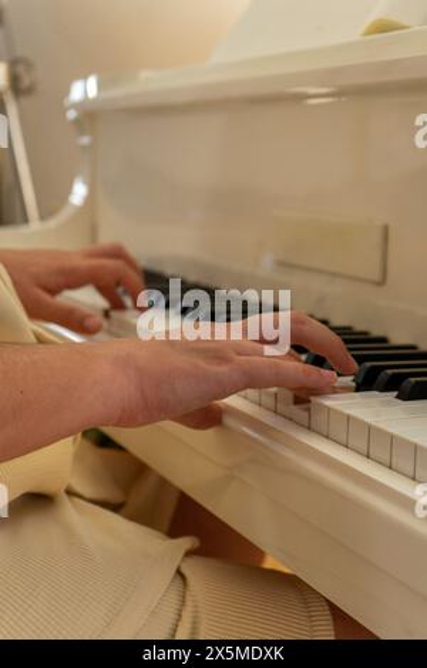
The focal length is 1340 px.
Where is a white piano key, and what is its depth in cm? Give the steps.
Location: (330, 402)
Opposite edges: (310, 419), (377, 392)
Span in pixels = √((377 - 310)² + (419 - 392)²) = 72 px
Actual span ≈ 5.0 cm
Depth = focal length · actual span / span in pixels = 1340 · 5.0 / 72 = 93.1 cm
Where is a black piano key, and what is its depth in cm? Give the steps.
Location: (359, 351)
Opposite edges: (306, 360), (416, 346)
Span in pixels = √((416 - 306)² + (360 - 346)²) = 111 px
Actual span ≈ 8.3 cm
Depth = focal length · actual span / span in pixels = 1340 · 8.3 / 111 = 100.2 cm
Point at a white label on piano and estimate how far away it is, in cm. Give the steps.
Location: (330, 246)
Opposite edges: (266, 236), (386, 255)
Span in pixels = √((386 - 266)² + (255 - 236)²) = 121 px
Actual span ≈ 10.7 cm
Depth = focal length · actual span / span in pixels = 1340 · 10.7 / 121 = 118.5 cm
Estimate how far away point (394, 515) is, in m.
0.837
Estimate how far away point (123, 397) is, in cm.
89.5
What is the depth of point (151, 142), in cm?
151.8
